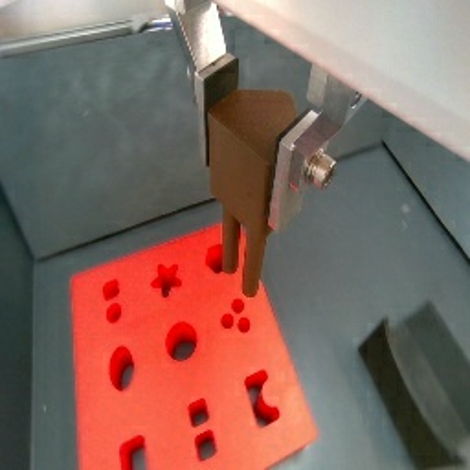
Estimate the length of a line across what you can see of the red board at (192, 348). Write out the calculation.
Actual size: about 23.7 cm
Edges: (74, 355), (283, 344)
Apparent size = sqrt((283 - 74)^2 + (355 - 344)^2) = 209 px
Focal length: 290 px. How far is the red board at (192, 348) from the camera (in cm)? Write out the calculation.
Distance = focal length * actual size / apparent size = 290 * 23.7 / 209 = 32.9 cm
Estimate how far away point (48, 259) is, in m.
0.429
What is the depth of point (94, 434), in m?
0.287
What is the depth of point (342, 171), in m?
0.533
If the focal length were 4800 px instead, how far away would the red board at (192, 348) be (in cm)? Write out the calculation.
Distance = focal length * actual size / apparent size = 4800 * 23.7 / 209 = 544.3 cm
